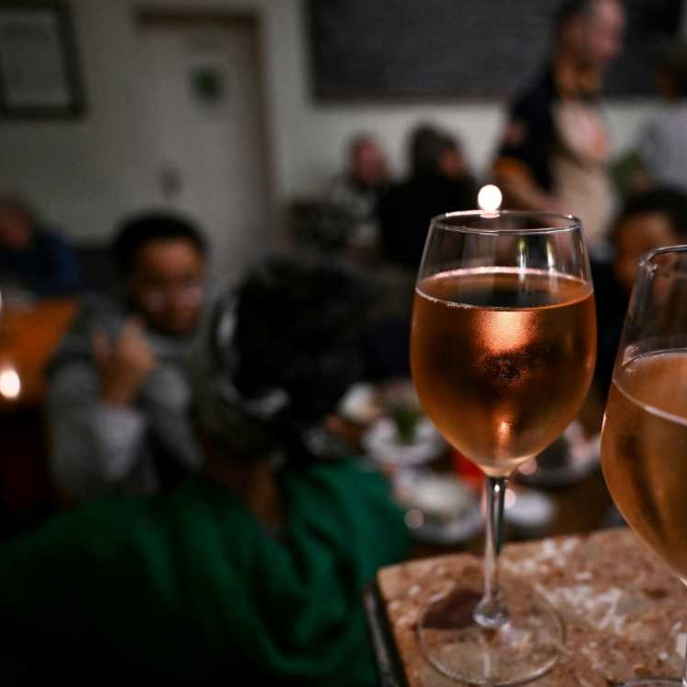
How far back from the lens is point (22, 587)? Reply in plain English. The z-distance from the camera to point (22, 587) is 917 millimetres.
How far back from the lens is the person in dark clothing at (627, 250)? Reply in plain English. The z-distance from the camera to the person in dark clothing at (627, 250) is 1504 millimetres.
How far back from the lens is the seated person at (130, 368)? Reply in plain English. The z-distance from the camera to the seated person at (130, 368) is 1377 millimetres.
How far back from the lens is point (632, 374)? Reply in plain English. The z-distance from the camera to point (632, 374) is 385 millimetres.
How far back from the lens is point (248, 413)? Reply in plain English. The z-distance from the camera to point (248, 413) is 935 millimetres.
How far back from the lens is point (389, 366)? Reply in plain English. The z-distance from the camera to point (389, 366) is 1542 millimetres.
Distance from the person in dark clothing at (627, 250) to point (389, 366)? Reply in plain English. The Euclidean distance from point (389, 366) to the person in dark clothing at (627, 250) measures 529 millimetres.
